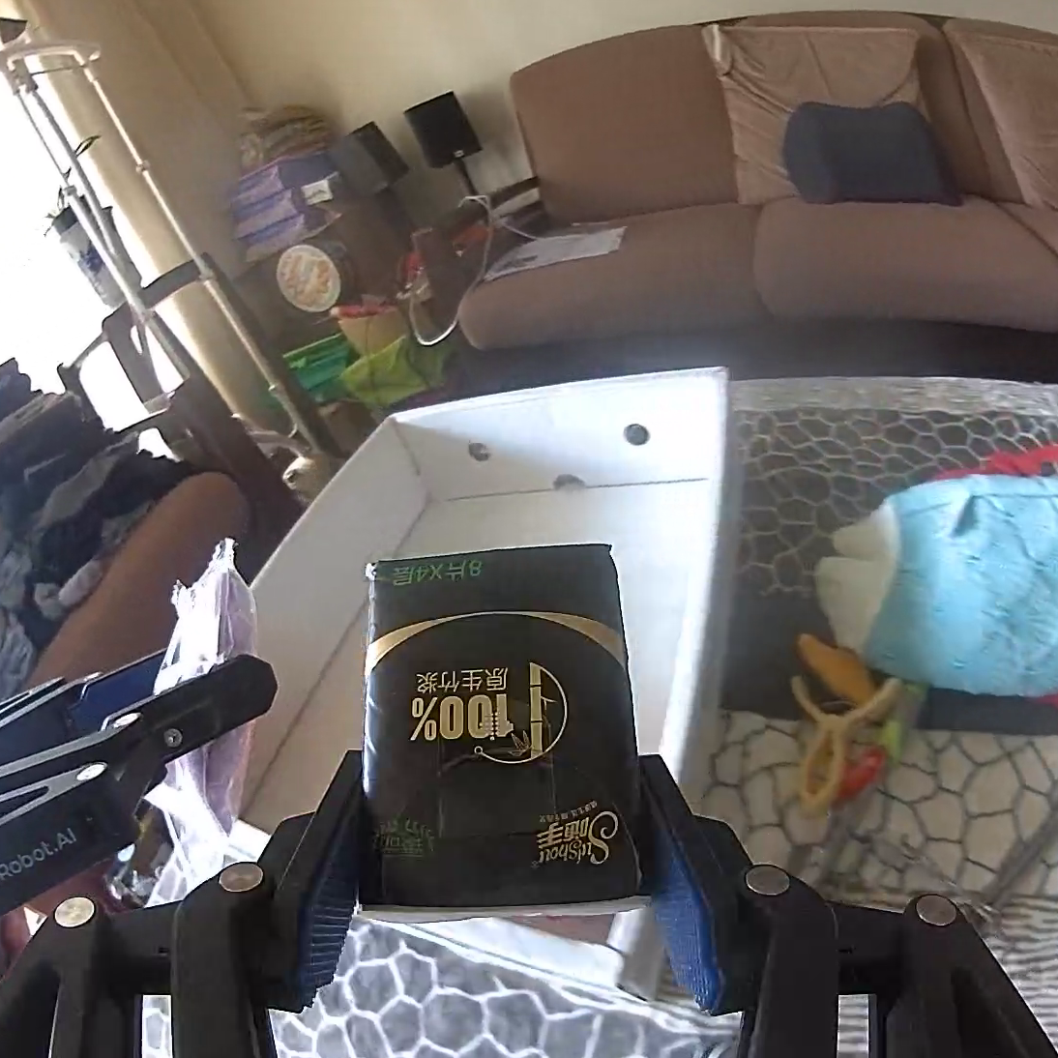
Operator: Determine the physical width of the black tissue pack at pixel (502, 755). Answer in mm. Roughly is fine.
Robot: about 49 mm
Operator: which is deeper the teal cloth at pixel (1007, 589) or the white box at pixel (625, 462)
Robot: the white box
